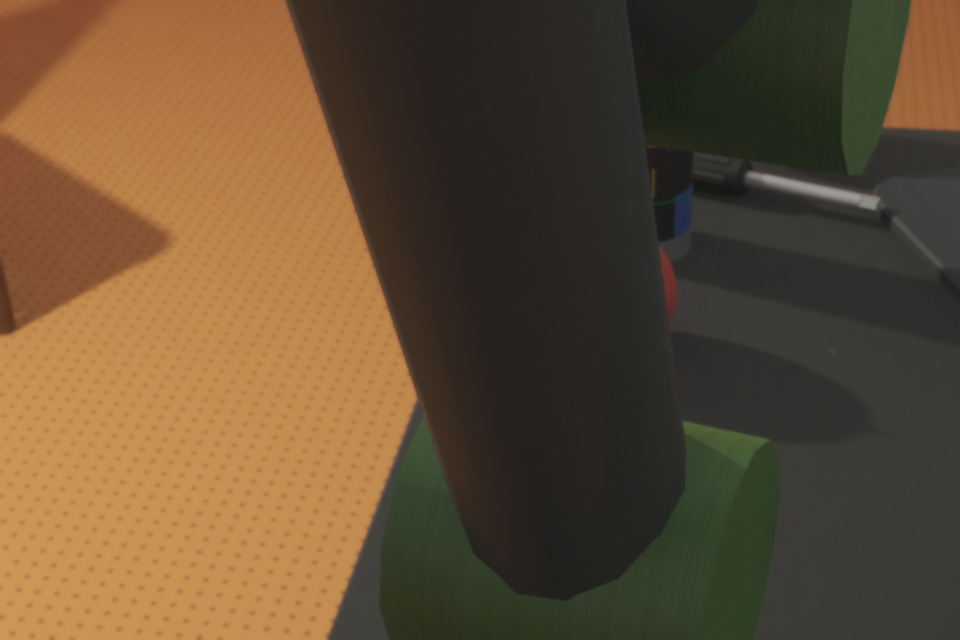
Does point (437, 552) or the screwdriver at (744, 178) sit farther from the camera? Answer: The screwdriver at (744, 178).
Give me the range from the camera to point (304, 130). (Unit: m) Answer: 2.831 m.
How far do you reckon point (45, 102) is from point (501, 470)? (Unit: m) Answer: 2.667 m.
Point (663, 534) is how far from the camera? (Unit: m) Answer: 0.492 m.
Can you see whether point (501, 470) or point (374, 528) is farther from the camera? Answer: Point (374, 528).
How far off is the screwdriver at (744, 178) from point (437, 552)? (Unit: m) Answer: 0.502 m.
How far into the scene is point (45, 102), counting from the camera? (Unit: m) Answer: 2.969 m.
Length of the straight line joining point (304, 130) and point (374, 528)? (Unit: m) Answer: 2.153 m.
